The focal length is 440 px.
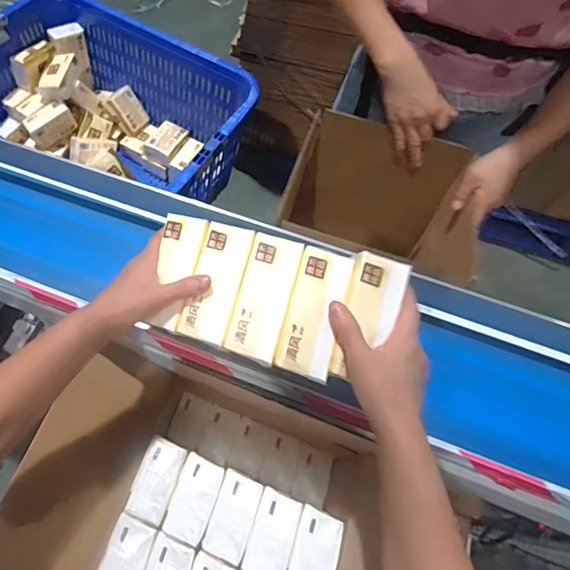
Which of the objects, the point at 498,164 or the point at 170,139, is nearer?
the point at 498,164

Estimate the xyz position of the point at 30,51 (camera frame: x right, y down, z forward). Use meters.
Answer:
(-0.691, -0.630, 1.000)

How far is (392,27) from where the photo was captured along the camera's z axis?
1.978 ft

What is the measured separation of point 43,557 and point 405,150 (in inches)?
28.03

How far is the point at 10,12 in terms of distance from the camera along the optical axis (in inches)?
35.76

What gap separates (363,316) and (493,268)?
143.4 centimetres

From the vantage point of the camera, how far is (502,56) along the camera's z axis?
663 mm

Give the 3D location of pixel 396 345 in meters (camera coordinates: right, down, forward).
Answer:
(0.093, 0.048, 0.423)

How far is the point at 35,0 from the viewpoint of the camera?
0.937 m

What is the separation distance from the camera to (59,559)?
515 mm

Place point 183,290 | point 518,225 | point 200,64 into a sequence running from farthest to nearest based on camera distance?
point 518,225 → point 200,64 → point 183,290

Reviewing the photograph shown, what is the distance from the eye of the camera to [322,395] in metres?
0.503

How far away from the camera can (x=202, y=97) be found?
1.083 m

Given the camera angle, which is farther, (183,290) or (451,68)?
(451,68)

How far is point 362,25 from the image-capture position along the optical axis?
2.008 feet

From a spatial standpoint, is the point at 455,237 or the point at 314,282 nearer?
the point at 314,282

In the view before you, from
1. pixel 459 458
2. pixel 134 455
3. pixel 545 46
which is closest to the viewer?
pixel 459 458

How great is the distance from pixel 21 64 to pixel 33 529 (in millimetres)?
1054

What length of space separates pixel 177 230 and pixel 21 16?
974 mm

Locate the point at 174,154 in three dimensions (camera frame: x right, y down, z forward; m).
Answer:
(-0.312, -0.367, 1.136)

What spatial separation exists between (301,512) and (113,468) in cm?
23.5

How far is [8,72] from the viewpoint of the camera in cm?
99.4

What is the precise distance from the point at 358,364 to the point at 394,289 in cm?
8.2
